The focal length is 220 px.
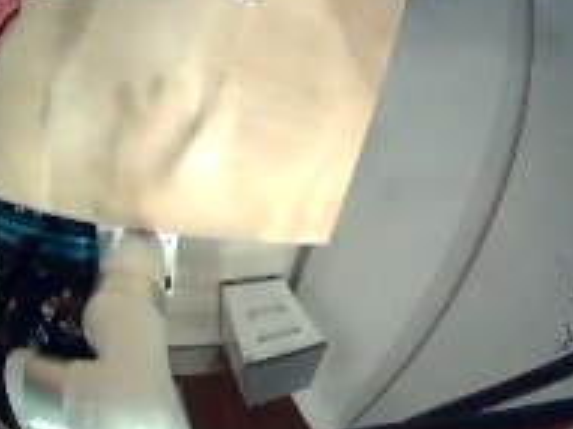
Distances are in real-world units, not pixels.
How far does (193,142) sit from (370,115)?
309mm

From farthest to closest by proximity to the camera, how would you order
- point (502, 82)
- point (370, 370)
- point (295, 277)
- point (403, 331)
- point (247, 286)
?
point (295, 277), point (247, 286), point (370, 370), point (403, 331), point (502, 82)

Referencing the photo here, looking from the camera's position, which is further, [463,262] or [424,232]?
[424,232]

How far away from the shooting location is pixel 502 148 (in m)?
0.455

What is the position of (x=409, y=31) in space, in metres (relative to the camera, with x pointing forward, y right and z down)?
(0.707, 0.540, -0.815)

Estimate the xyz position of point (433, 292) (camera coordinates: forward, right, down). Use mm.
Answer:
(653, 485, 280)

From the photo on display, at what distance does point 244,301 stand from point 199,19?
119.3cm

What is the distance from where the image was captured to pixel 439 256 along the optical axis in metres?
0.645

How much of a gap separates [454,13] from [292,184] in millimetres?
972

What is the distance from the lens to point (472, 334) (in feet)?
1.674

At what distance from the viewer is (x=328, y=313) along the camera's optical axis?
1135mm

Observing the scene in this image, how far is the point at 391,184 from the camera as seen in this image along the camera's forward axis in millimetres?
834

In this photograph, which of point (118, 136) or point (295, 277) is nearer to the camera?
point (118, 136)

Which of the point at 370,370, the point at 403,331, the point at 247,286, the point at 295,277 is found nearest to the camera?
the point at 403,331

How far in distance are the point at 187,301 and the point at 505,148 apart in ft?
5.310

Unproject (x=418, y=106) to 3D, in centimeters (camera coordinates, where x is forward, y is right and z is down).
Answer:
(71.0, 50.6, -40.9)

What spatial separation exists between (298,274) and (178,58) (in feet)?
4.352

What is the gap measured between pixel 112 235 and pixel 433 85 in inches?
40.17

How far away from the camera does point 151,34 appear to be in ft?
0.663

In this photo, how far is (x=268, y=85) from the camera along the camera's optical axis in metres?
0.287

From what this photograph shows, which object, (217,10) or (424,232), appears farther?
(424,232)

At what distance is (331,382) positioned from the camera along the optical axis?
1064 mm

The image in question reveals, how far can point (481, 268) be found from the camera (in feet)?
1.684
